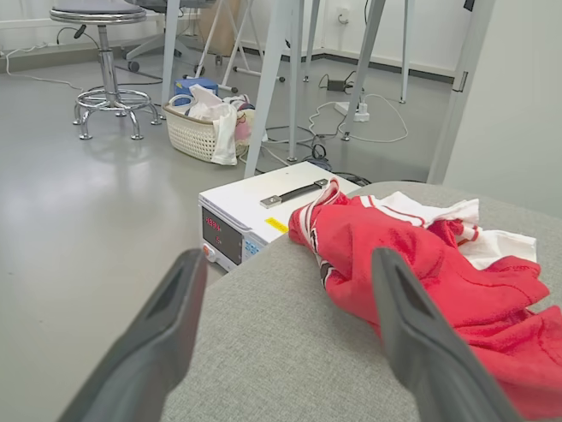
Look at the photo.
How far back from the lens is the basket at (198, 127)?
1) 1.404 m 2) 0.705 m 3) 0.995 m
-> 1
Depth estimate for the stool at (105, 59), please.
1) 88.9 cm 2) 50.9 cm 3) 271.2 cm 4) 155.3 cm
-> 4
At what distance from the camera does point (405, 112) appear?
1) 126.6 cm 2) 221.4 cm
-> 2
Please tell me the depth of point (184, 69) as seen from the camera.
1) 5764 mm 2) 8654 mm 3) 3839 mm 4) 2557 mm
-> 4
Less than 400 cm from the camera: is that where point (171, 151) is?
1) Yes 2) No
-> 1
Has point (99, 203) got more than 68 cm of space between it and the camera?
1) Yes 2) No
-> 1
